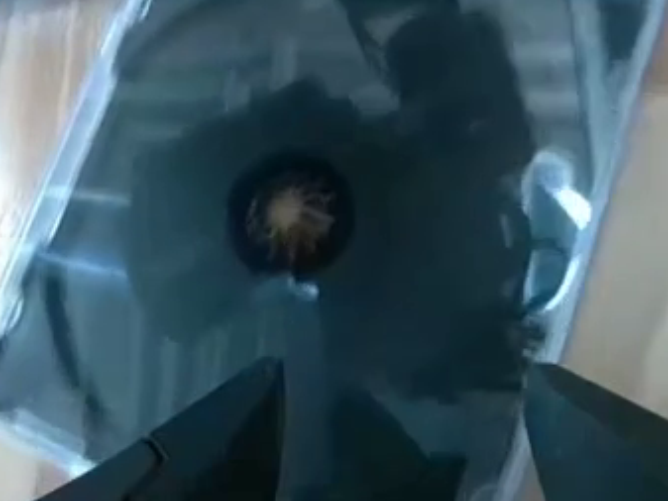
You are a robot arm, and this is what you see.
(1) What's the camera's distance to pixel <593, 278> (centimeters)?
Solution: 12
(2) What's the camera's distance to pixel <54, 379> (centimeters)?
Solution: 15
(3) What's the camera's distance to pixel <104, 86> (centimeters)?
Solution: 17
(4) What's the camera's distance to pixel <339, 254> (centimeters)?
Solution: 13
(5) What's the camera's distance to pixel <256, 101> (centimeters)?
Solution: 15
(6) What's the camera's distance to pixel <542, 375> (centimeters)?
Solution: 10
